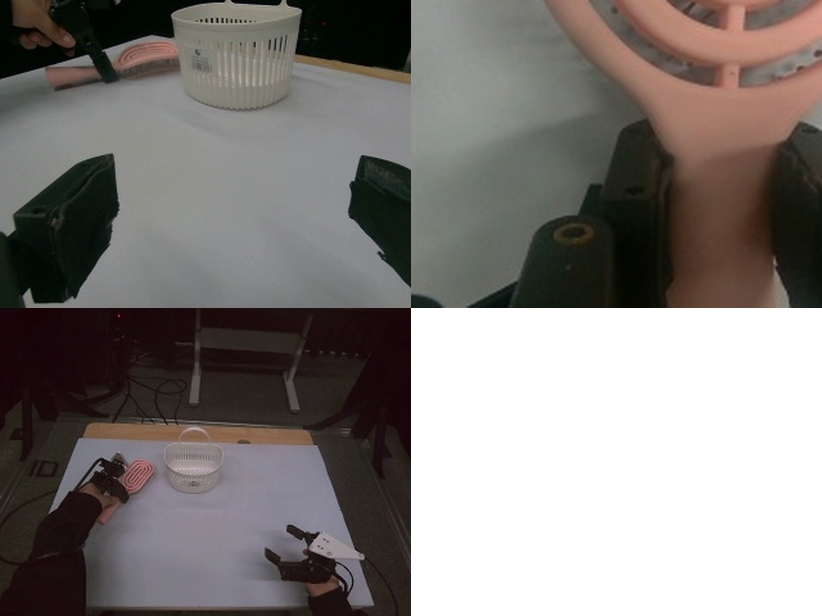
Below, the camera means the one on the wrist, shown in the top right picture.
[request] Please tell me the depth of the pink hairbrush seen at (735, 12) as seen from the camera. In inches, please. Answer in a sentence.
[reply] From the look of it, the pink hairbrush seen at (735, 12) is 2.9 inches from the camera.
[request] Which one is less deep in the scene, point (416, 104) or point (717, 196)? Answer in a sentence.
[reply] In the depth comparison of point (416, 104) and point (717, 196), the closer one is point (717, 196).
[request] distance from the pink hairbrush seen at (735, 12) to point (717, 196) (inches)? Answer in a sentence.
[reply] The pink hairbrush seen at (735, 12) and point (717, 196) sit about 1.2 inches from each other.
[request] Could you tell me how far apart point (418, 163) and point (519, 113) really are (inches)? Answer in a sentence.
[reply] The direct distance between point (418, 163) and point (519, 113) works out to 1.0 inches.
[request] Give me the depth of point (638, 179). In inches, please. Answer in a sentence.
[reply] From where the picture was taken, point (638, 179) is about 2.8 inches away.
